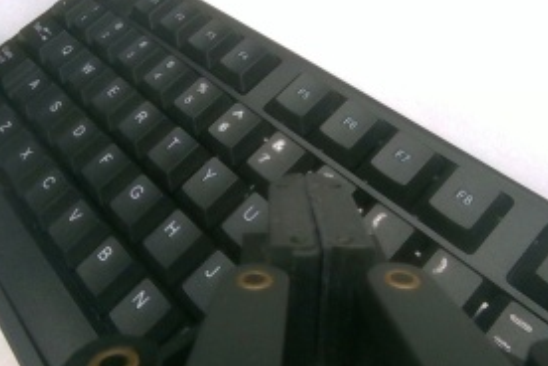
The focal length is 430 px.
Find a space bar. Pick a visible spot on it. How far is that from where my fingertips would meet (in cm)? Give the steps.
Where the fingertips would meet: pixel (299, 204), depth ≈ 11.2 cm
Space bar: pixel (60, 331), depth ≈ 11.9 cm
Ahead = object depth - fingertip depth = 11.9 - 11.2 = 0.7 cm
Right of the fingertips ≈ -6.5 cm
Down from the fingertips ≈ 3.6 cm
Total distance = √(ahead² + right² + down²) = √(0.7² + (-6.5)² + 3.6²) = 7.5 cm
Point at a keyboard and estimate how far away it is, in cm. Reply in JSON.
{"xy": [100, 164], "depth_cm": 14.2}
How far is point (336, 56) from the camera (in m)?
0.17
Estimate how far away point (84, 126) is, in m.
0.15
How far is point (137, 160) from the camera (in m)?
0.14
